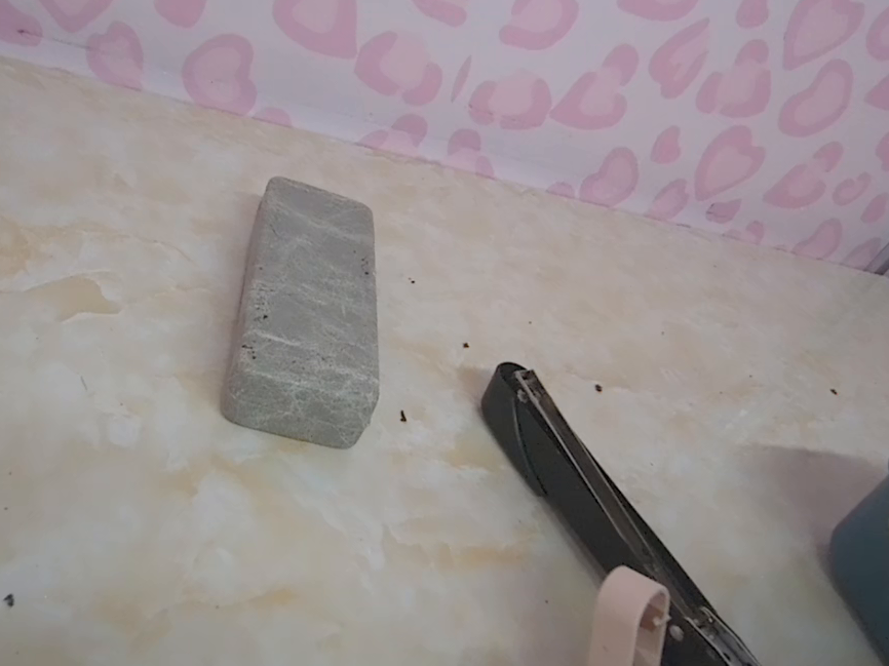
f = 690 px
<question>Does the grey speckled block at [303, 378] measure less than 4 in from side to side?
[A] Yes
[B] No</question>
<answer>A</answer>
